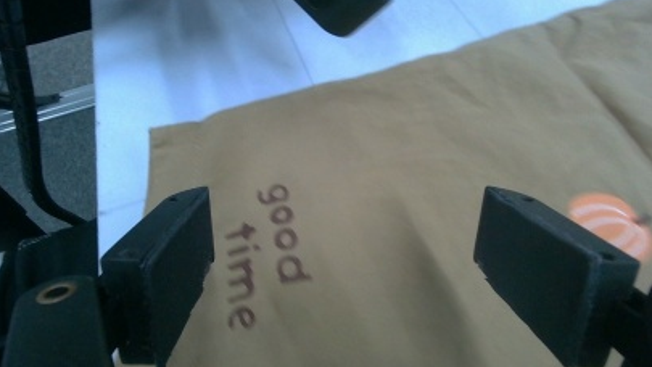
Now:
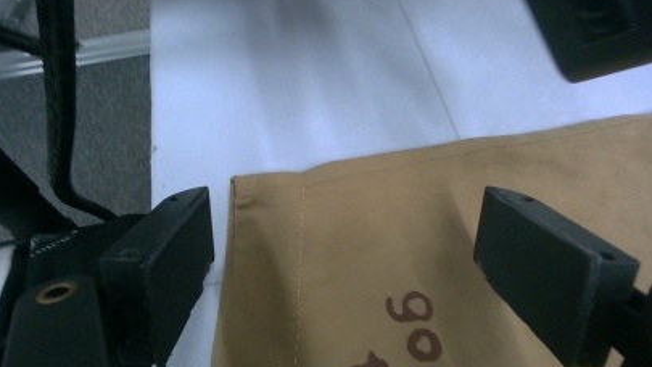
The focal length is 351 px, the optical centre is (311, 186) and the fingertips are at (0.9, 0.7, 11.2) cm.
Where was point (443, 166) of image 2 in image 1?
[301, 103]
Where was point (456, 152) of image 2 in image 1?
[310, 93]
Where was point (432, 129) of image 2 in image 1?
[292, 81]
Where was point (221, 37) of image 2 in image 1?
[144, 47]
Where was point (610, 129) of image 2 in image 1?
[411, 65]
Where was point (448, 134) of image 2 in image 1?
[305, 82]
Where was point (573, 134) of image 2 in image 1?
[389, 71]
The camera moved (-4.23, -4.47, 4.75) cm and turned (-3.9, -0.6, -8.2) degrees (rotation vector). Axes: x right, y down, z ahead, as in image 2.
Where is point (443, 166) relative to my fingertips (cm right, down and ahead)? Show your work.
Same point in image 1: (301, 103)
Lens distortion: small
Without the rotation = (301, 103) rotated by (3.9, 0.6, 8.2) degrees = (318, 77)
Parallax in x = 318 - 443 = -125 px
Pixels from centre = 318 - 311 = 7 px
Depth = (focal length * move right - pixels from centre * move ahead) / parallax = (351 * (-4.23) - 7 * 4.75) / (-125) = (-1484.73 - 33.25) / (-125) = -1517.98 / (-125) = 12.1 cm
Right of the camera = (x - centre x) * depth / focal length = (443 - 311) * 12.1 / 351 = 4.6 cm
Down from the camera = (y - centre y) * depth / focal length = (166 - 186) * 12.1 / 351 = -0.7 cm
Offset = (right, down, depth) - fingertips = (4.6, -0.7, 12.1) - (0.9, 0.7, 11.2) = (3.7, -1.4, 0.9) cm
Between the fingers? maybe
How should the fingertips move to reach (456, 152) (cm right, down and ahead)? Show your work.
Same point in image 1: (310, 93)
Lens distortion: small
Without the rotation = (310, 93) rotated by (3.9, 0.6, 8.2) degrees = (329, 68)
Parallax in x = 329 - 456 = -127 px
Pixels from centre = 329 - 311 = 18 px
Depth = (focal length * move right - pixels from centre * move ahead) / parallax = (351 * (-4.23) - 18 * 4.75) / (-127) = (-1484.73 - 85.5) / (-127) = -1570.23 / (-127) = 12.4 cm
Right of the camera = (x - centre x) * depth / focal length = (456 - 311) * 12.4 / 351 = 5.1 cm
Down from the camera = (y - centre y) * depth / focal length = (152 - 186) * 12.4 / 351 = -1.2 cm
Offset = (right, down, depth) - fingertips = (5.1, -1.2, 12.4) - (0.9, 0.7, 11.2) = (4.2, -1.9, 1.2) cm
Between the fingers? no
